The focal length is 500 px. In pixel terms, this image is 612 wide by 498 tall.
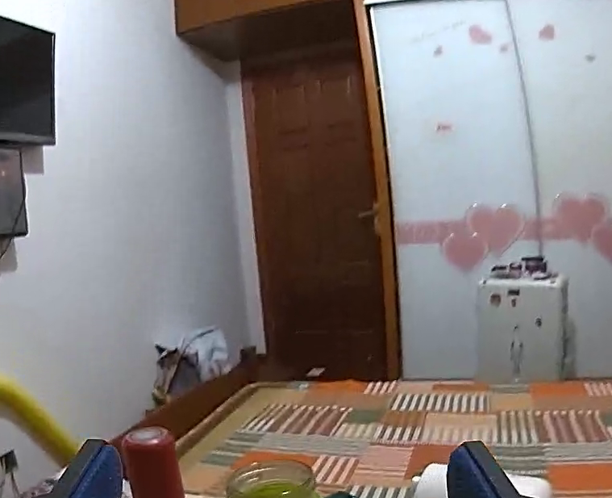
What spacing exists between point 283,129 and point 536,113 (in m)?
1.545

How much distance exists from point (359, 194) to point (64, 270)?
1780mm

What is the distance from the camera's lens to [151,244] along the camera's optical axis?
2182mm

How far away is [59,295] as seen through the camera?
5.210ft

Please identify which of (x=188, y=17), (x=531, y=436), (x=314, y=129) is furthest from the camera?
(x=314, y=129)

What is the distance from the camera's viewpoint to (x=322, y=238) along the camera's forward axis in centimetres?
300.2

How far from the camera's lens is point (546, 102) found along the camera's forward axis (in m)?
2.036

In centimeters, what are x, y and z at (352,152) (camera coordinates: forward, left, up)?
(291.5, -27.6, 57.1)

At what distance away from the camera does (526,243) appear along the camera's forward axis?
6.922 ft

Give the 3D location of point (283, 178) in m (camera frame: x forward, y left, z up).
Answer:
(3.063, 0.136, 0.434)

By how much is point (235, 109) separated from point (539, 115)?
1.849 m

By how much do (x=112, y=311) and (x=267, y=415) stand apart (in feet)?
2.906

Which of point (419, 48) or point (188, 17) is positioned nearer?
point (419, 48)

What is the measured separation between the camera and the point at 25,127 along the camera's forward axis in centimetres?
138.6

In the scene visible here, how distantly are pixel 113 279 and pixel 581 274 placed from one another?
2030mm

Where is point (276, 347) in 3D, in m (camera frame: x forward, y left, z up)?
(3.130, 0.184, -0.624)

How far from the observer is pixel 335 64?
2.922 metres

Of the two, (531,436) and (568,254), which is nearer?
(531,436)

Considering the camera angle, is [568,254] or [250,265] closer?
[568,254]

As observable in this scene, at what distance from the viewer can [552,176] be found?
2053mm

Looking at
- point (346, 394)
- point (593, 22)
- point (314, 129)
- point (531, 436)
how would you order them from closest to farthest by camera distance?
point (531, 436) < point (346, 394) < point (593, 22) < point (314, 129)

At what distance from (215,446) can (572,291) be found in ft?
5.667

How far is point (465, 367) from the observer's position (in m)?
2.208
